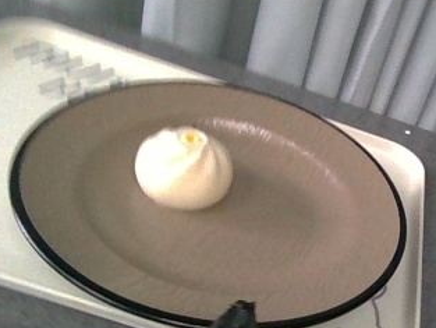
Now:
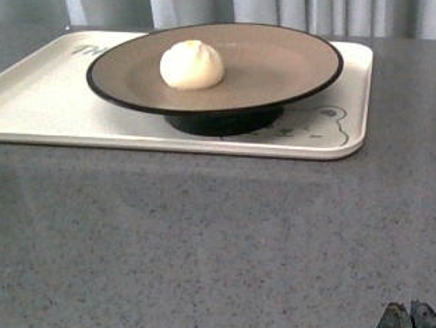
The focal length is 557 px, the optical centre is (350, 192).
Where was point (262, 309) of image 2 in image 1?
out of view
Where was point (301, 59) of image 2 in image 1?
[342, 184]
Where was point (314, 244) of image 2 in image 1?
out of view
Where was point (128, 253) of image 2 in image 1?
out of view
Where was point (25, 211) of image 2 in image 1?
out of view
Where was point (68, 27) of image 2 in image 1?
out of view
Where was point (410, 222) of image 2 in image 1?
out of view
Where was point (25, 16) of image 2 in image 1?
out of view
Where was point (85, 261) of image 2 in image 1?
out of view
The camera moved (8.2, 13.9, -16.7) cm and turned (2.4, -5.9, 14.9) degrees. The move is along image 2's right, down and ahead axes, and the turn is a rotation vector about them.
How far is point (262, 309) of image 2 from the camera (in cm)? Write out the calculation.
Same point in image 1: out of view, so can't triangulate
Depth by eye ≈ 31.3 cm
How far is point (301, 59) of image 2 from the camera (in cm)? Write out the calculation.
Same point in image 1: (342, 184)
Lens distortion: small
With the camera's turn undone = (342, 184) rotated by (-2.4, 5.9, -14.9) degrees = (400, 202)
Disparity in y = 202 − 59 = 143 px
Pixels from centre = 202 − 192 = 10 px
Depth = (focal length × move down − pixels from centre × move ahead) ÷ disparity = (557 × 13.9 − 10 × (-16.7)) ÷ 143 = (7742.3 − (-167)) ÷ 143 = 7909.3 ÷ 143 = 55.3 cm
